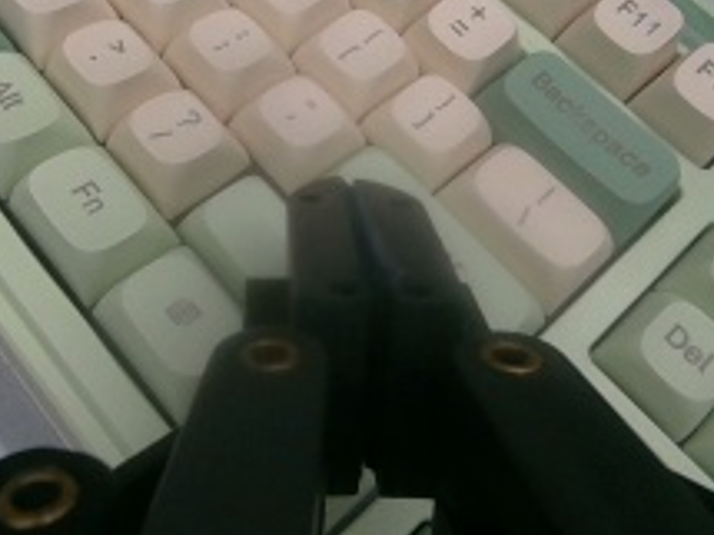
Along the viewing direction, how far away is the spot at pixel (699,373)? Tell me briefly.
Looks like 11.6 centimeters.
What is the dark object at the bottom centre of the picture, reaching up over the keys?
A black robot gripper
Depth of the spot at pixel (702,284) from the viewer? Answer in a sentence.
The depth is 12.3 centimeters.
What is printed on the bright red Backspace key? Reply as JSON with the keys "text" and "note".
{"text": "Backspace", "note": "The Backspace key is green, not bright red."}
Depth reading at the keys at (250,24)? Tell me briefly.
12.6 centimeters, roughly.
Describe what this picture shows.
A black gripper with two closed jaws is held over a keyboard with cream and green keys.
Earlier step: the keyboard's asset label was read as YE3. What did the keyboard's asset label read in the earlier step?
YE3
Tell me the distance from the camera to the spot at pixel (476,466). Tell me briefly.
Looks like 7.0 centimeters.
